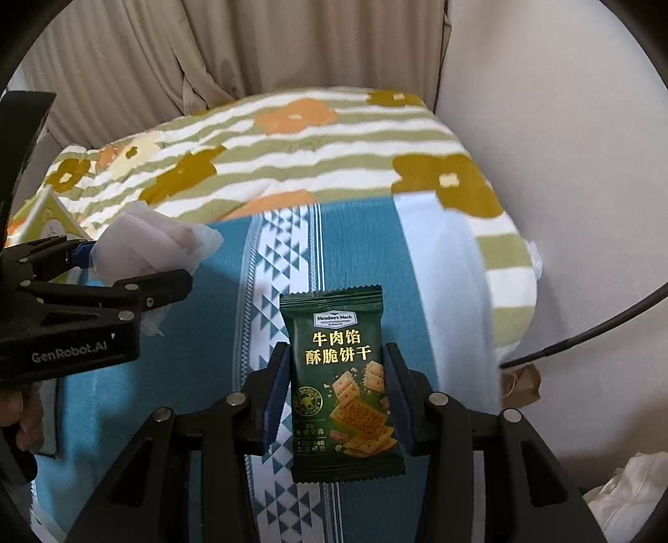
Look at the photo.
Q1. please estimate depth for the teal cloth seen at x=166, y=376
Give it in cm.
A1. 16.2cm.

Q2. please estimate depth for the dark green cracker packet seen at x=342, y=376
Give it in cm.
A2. 10.6cm.

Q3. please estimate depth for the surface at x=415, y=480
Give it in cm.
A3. 12.1cm.

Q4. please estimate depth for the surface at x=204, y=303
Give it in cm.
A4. 19.5cm.

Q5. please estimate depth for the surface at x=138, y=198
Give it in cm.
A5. 54.9cm.

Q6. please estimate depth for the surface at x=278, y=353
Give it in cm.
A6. 10.4cm.

